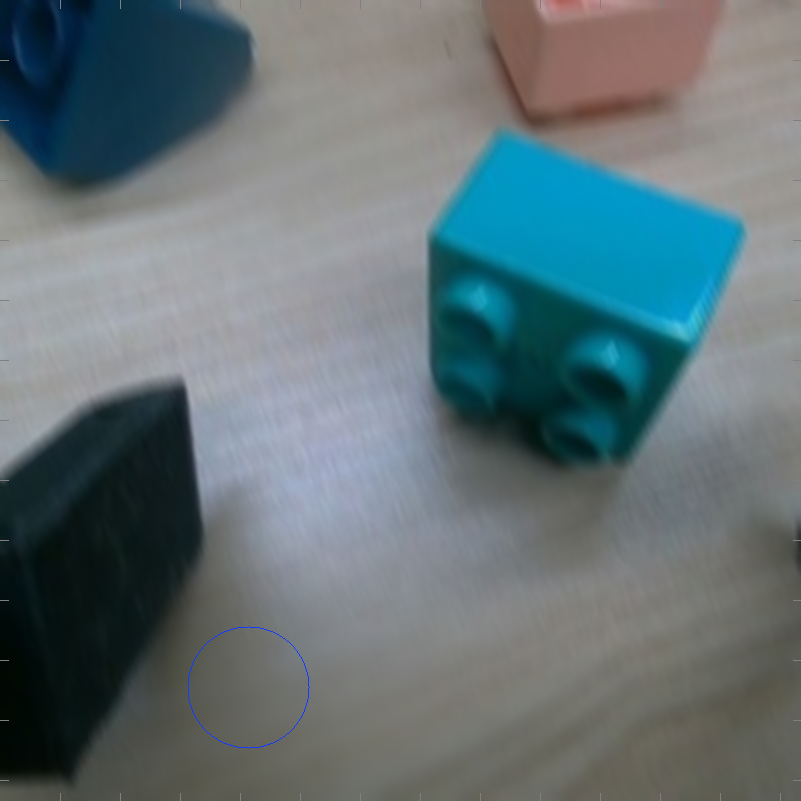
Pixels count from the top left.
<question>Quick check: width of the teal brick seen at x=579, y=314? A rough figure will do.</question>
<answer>Approximately 3 centimeters</answer>
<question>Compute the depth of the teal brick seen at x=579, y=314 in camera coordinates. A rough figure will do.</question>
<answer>Approximately 8 centimeters</answer>
